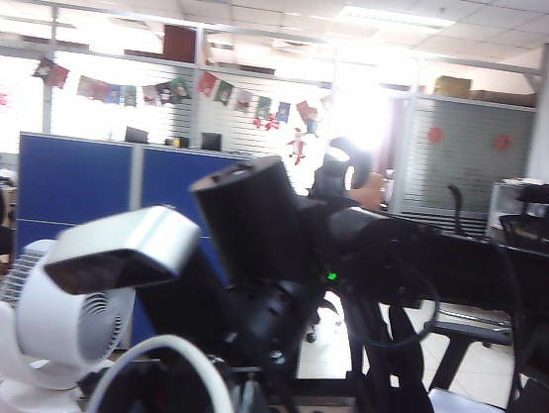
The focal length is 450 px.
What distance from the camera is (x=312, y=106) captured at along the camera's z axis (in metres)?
4.814

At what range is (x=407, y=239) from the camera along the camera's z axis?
0.290m

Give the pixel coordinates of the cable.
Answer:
[183,345]

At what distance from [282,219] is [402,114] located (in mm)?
4999

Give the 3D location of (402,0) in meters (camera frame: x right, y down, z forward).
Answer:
(1.105, -1.781, 3.917)

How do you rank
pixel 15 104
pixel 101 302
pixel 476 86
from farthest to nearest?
pixel 476 86
pixel 15 104
pixel 101 302

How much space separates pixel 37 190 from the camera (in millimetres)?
2619

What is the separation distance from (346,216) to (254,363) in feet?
0.472

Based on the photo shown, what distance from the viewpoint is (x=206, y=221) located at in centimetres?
27.8

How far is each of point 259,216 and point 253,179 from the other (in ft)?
0.071

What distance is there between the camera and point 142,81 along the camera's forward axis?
4700 millimetres

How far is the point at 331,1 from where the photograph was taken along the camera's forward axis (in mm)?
4065

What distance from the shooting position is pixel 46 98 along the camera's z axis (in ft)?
15.252

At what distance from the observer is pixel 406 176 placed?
195.84 inches

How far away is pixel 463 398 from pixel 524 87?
4.903 metres

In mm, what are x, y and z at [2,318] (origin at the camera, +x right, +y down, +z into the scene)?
(-415, 171, 697)

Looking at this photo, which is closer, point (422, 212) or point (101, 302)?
point (101, 302)

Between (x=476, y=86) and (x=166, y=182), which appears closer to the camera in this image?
(x=166, y=182)
